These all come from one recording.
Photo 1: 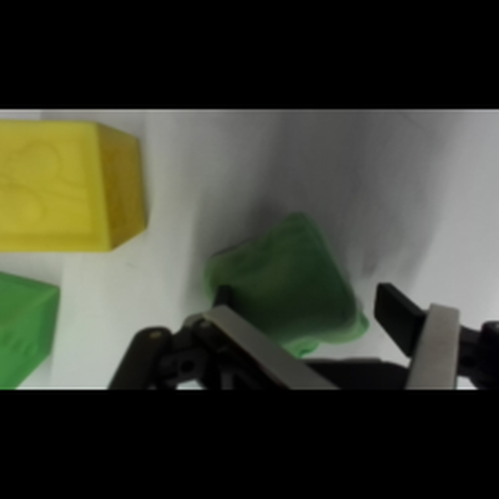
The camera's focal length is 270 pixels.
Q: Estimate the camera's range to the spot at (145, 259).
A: About 0.170 m
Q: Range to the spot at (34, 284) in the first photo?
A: About 0.168 m
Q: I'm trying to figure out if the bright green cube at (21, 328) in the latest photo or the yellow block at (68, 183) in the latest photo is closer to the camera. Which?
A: The yellow block
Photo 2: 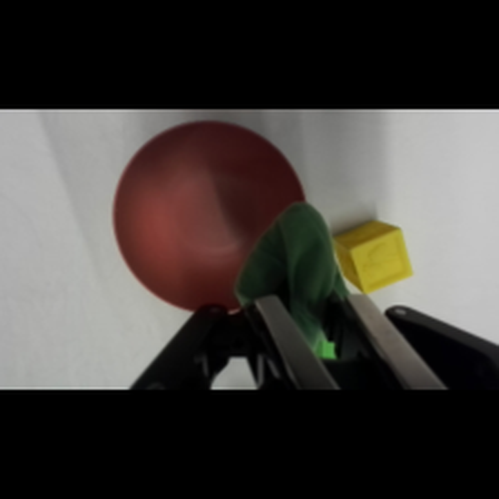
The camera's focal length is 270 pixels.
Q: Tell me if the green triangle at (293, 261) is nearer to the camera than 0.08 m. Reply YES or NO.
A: NO
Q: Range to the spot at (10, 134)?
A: About 0.266 m
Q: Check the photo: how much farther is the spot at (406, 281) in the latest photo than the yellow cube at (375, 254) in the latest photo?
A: About 0.063 m
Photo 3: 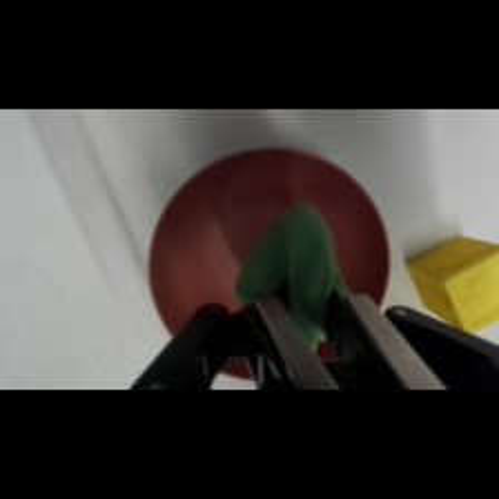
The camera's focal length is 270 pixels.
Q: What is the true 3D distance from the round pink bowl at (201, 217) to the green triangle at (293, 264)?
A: About 0.119 m
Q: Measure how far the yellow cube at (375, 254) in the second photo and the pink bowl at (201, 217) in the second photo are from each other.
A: About 0.188 m
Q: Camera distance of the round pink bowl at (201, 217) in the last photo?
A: About 0.225 m
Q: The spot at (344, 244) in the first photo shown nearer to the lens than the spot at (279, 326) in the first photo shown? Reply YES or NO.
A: NO
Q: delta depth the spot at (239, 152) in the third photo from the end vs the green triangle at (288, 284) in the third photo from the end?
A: About 0.030 m
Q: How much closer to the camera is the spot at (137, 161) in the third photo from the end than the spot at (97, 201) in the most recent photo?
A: 0.089 m
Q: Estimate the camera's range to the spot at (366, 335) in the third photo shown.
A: About 0.089 m
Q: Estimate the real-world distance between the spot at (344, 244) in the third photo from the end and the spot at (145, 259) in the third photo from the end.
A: About 0.127 m
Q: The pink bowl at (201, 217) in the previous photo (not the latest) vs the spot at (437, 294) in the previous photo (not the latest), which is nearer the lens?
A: The pink bowl at (201, 217) in the previous photo (not the latest)
